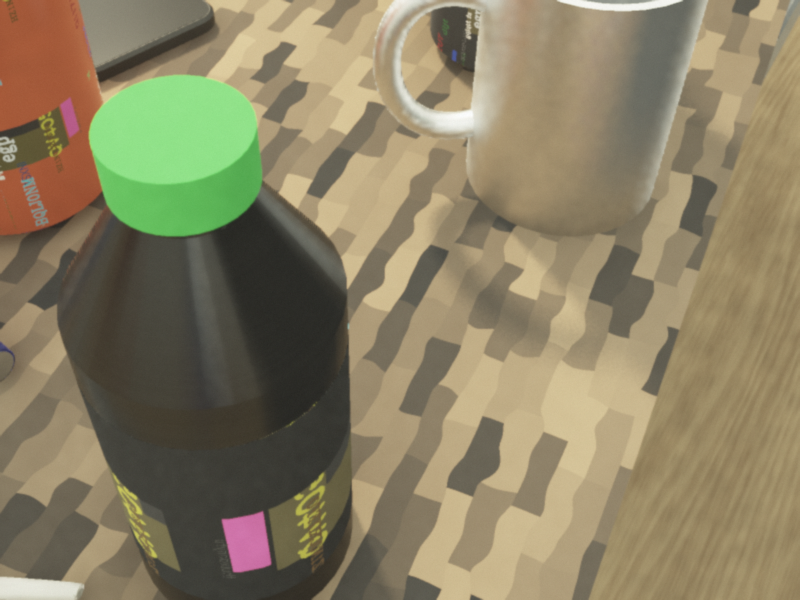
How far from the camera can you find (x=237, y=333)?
0.200 metres

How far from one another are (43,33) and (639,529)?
0.921m

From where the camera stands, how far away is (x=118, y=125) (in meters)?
0.188

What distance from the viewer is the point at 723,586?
1.062 meters

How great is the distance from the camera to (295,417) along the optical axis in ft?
0.718

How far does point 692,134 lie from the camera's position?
16.50 inches

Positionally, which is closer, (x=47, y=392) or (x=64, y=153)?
(x=47, y=392)

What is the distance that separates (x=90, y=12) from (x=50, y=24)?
134 mm

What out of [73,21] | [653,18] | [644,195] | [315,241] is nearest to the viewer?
[315,241]

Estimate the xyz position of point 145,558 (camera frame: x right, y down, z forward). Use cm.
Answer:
(-6.8, 6.9, 27.6)

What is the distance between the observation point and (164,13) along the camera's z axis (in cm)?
45.0

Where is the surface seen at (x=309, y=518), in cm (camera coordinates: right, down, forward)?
(-2.2, 5.4, 25.4)

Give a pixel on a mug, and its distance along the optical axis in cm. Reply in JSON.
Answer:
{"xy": [557, 103], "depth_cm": 33.6}

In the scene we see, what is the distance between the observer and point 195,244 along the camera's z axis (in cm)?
19.3

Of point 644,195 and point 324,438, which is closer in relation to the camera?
point 324,438

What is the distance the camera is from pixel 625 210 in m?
0.379

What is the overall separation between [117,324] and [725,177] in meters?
0.277

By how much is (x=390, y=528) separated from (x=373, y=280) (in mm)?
96
